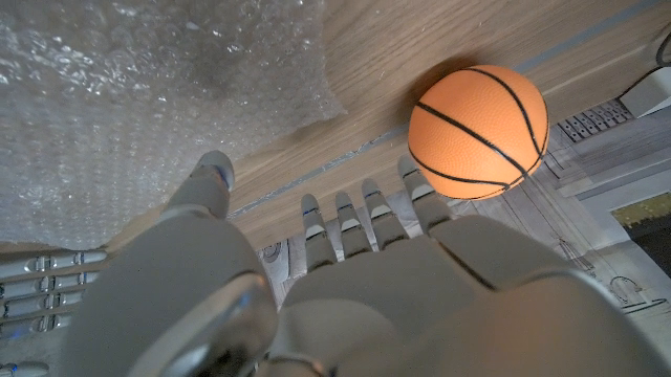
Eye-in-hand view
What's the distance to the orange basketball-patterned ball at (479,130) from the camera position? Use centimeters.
About 19.0 cm.
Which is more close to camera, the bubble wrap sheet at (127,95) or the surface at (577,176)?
The bubble wrap sheet at (127,95).
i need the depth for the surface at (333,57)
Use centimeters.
About 18.4 cm.
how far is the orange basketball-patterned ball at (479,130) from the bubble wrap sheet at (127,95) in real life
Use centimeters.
About 26.2 cm.
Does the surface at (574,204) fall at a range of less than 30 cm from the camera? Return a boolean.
False
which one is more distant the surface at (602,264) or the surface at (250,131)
The surface at (602,264).
